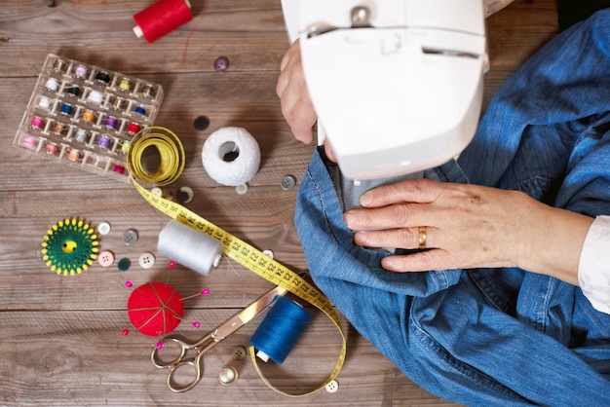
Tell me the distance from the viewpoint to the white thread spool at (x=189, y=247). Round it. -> about 33 inches
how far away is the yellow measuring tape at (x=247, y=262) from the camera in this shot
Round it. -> about 35 inches
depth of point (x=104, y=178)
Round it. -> about 36 inches
